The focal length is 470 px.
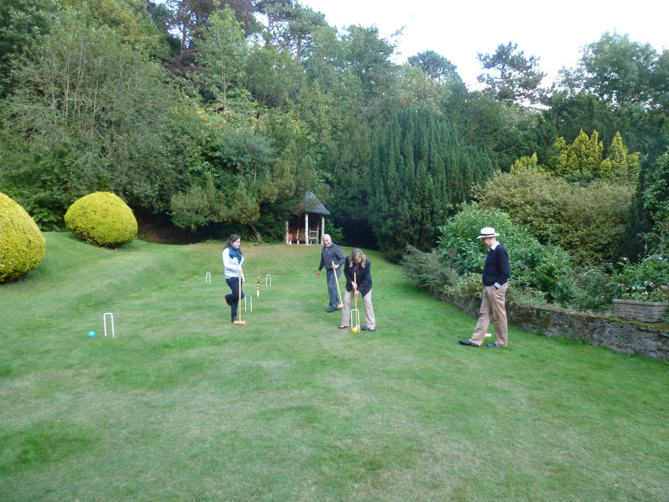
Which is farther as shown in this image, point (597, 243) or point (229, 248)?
point (597, 243)

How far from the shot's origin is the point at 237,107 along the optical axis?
33.4m

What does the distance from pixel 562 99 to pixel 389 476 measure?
33.5 metres

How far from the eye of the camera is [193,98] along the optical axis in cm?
3316

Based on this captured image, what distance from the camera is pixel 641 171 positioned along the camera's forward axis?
596 inches

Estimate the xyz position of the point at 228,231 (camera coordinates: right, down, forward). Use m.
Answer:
(-6.18, -1.14, 27.31)

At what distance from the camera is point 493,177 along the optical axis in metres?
23.4

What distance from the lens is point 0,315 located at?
10.1m

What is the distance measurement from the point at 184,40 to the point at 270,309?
34.7 meters

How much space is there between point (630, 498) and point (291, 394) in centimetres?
357

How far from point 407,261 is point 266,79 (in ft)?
83.4

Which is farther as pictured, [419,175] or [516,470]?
[419,175]

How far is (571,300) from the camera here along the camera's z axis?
34.2 ft

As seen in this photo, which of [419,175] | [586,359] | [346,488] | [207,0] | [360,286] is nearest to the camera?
[346,488]

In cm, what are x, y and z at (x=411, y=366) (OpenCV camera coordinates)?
(116, 174, 703)

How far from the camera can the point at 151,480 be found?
12.6ft

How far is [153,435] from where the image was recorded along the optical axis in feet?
15.3

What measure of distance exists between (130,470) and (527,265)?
10864 mm

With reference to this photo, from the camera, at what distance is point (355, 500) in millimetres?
3621

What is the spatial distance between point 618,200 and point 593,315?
11630mm

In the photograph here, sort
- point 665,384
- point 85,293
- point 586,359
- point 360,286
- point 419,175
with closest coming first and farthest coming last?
point 665,384
point 586,359
point 360,286
point 85,293
point 419,175

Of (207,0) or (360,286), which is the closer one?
(360,286)

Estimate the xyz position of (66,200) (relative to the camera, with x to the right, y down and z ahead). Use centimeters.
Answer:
(-1249, -235, 2181)
